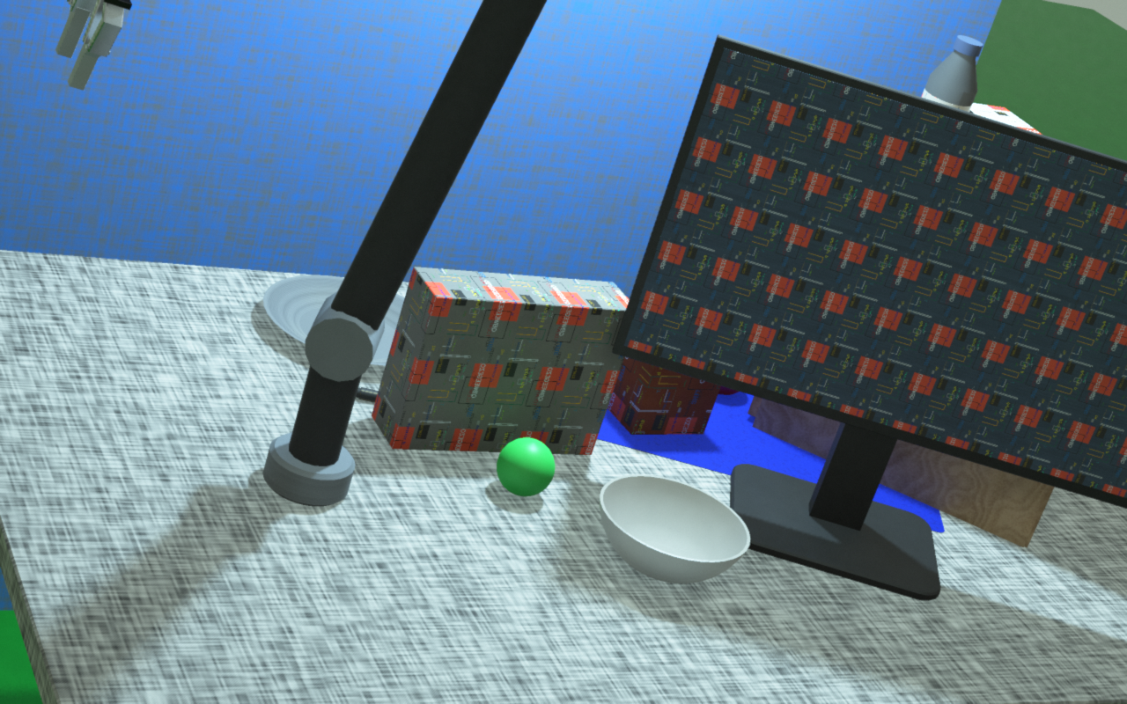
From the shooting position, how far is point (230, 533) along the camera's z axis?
1804 millimetres

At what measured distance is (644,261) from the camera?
6.619ft

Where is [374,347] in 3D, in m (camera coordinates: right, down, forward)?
(-0.166, -0.004, 1.825)

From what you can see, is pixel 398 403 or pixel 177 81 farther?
pixel 177 81

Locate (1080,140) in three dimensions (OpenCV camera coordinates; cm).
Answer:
(158.7, -65.0, 636.4)

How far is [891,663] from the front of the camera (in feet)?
6.338

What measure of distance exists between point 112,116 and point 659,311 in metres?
0.768

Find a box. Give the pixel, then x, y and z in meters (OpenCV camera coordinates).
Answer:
(500, 362), at (-0.061, 0.010, 2.019)

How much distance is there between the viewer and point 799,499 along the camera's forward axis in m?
2.153

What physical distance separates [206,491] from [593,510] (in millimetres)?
391

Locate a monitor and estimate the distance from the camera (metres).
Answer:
[887,298], 2.011 metres

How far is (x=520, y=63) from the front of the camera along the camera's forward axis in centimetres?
260.5

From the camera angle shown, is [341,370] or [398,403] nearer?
[341,370]

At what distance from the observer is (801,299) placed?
2.019 meters

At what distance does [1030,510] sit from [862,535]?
0.213 metres

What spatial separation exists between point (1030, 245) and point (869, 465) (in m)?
0.283

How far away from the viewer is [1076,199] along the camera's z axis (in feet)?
6.413

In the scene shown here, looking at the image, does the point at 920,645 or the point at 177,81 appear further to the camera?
the point at 177,81

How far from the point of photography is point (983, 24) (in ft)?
9.401
